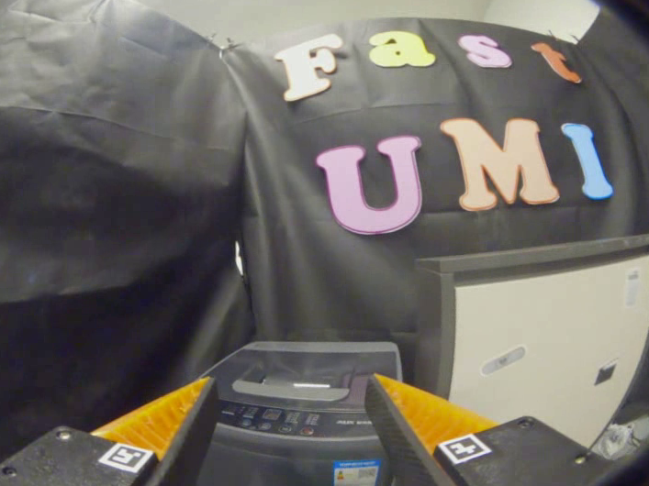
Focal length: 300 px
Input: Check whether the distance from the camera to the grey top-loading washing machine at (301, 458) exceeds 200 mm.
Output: yep
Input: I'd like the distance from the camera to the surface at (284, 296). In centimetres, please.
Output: About 79.8 cm.
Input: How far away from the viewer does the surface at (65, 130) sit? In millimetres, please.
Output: Roughly 348 mm from the viewpoint.
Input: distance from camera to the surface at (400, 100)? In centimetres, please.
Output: Maybe 70.5 cm.
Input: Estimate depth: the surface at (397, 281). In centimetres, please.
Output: The surface at (397, 281) sits about 73.1 cm away.
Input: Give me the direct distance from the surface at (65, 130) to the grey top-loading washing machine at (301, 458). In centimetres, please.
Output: It's about 71.4 cm.
